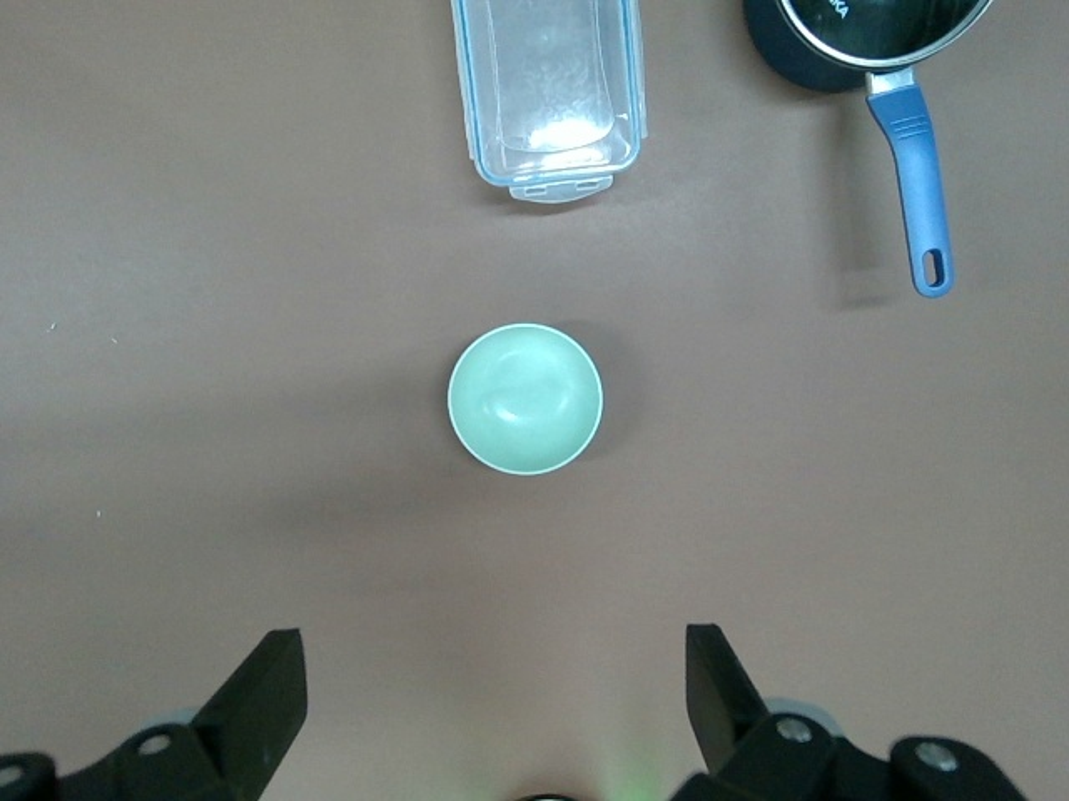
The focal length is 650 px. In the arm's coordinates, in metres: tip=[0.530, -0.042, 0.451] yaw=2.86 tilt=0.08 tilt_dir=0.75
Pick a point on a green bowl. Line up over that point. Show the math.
Green bowl: at (525, 384)
Going straight down, the gripper lands at: (541, 380)
Error right in the picture ≈ -0.016 m
Error up in the picture ≈ -0.003 m
Picture right, in the arm's axes = (cos(yaw), sin(yaw)) = (cos(2.86), sin(2.86)) = (-0.961, 0.278)
Picture up, in the arm's axes = (-sin(yaw), cos(yaw)) = (-0.278, -0.961)
Move = error right * picture right + error up * picture up = -0.016 * (-0.961, 0.278) + (-0.003) * (-0.278, -0.961) = (0.016, -0.002) m
New position = tip + move = (0.530, -0.042) + (0.016, -0.002) = (0.546, -0.044) m
Distance to move = sqrt(0.016^2 + (-0.002)^2) = 0.016 m
Lined up to begin with (within 0.02 m)? 0.016 < 0.02, so yes
